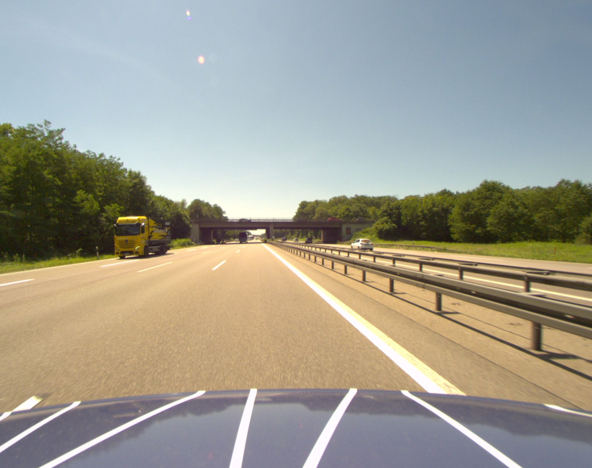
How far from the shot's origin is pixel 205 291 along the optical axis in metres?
9.01

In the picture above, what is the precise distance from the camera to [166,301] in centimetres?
750

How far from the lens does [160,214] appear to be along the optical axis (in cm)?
5366

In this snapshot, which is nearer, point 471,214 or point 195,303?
point 195,303

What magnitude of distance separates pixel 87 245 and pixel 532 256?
44216 millimetres

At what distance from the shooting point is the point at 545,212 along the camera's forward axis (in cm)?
6221

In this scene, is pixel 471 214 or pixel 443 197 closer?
pixel 471 214

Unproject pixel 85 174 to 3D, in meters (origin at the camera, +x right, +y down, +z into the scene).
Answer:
(-25.01, -7.08, 31.64)

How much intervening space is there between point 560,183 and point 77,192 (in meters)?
79.5

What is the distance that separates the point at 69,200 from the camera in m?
30.6

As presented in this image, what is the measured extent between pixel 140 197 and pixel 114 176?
7.12 m

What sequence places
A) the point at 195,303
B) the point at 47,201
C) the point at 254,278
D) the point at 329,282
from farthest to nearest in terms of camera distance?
the point at 47,201, the point at 254,278, the point at 329,282, the point at 195,303

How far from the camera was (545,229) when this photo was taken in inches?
2514

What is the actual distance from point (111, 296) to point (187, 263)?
36.1ft

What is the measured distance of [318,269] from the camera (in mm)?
14565

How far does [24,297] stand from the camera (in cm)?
794

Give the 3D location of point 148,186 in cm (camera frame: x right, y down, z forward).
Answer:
(-2472, -778, 4583)

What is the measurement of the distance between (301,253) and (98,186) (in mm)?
29265

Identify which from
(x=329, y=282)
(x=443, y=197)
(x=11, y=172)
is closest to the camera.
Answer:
(x=329, y=282)

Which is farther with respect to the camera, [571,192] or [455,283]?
[571,192]

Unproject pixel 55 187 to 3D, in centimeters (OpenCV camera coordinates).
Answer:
(-2640, -511, 2870)

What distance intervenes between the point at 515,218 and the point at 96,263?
6910 cm

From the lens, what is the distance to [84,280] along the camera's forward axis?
1164 cm
